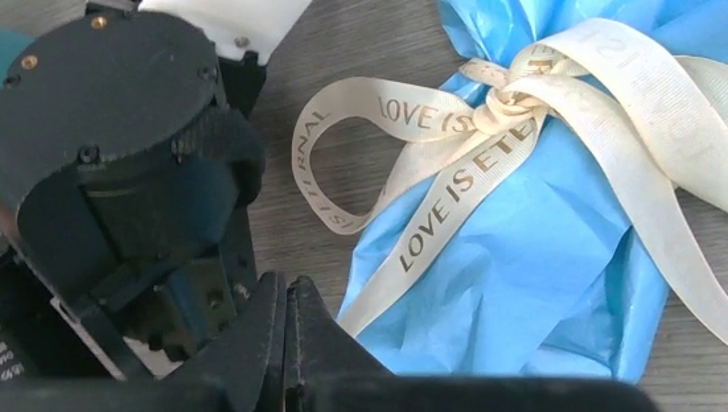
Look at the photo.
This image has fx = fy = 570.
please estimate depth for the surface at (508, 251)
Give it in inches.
8.0 inches
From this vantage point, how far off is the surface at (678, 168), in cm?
20.3 centimeters
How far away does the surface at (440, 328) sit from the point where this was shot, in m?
0.206 meters
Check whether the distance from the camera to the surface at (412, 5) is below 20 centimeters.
nope
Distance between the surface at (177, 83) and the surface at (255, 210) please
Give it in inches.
7.1 inches
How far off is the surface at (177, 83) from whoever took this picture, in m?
0.137 meters
